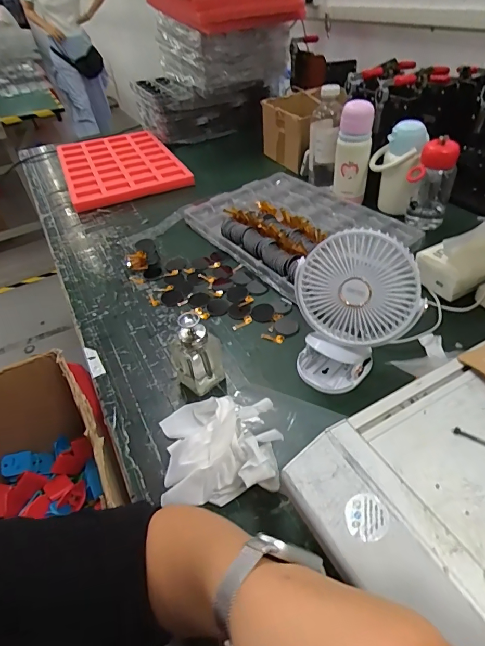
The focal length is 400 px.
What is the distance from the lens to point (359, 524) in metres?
0.294

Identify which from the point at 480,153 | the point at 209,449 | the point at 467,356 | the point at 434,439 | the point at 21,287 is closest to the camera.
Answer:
the point at 434,439

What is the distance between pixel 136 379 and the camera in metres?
0.608

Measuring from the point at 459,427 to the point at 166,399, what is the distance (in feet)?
1.244

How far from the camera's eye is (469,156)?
2.983 feet

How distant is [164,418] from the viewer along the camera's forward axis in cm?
54.6

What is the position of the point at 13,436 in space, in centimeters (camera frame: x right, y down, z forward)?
(-35.5, 17.5, 61.8)

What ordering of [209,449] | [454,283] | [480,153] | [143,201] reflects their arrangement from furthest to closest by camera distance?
[143,201], [480,153], [454,283], [209,449]

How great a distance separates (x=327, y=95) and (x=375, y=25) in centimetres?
68.0

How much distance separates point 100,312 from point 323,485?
1.837ft

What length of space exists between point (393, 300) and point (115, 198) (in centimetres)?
88.2

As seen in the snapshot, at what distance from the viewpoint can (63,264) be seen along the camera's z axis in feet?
2.966

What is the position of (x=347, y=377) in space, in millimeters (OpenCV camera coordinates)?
(149, 77, 564)

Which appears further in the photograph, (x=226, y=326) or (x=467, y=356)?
(x=226, y=326)

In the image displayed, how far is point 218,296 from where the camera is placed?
742 millimetres

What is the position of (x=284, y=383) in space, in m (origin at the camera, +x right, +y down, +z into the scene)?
(0.060, 0.086, 0.571)

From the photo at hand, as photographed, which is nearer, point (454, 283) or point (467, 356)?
point (467, 356)

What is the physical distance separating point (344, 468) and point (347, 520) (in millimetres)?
37

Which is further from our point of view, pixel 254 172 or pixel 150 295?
pixel 254 172

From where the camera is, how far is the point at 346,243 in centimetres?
49.5

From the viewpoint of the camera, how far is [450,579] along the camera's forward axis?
0.255 m

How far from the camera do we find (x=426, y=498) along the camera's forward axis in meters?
0.293

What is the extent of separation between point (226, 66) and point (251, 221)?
0.733 meters
